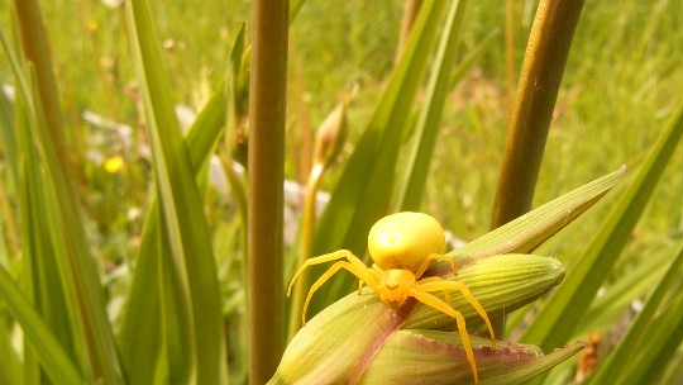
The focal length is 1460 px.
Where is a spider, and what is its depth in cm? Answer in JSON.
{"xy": [404, 270], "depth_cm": 14.7}
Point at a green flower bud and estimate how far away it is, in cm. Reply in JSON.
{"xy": [418, 346], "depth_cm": 13.9}
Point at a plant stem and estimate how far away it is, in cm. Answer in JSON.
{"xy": [305, 245], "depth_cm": 24.5}
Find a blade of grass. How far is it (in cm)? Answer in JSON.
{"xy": [606, 246], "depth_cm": 24.0}
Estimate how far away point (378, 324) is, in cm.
14.0
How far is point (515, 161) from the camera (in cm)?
16.5
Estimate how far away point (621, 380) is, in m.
0.243
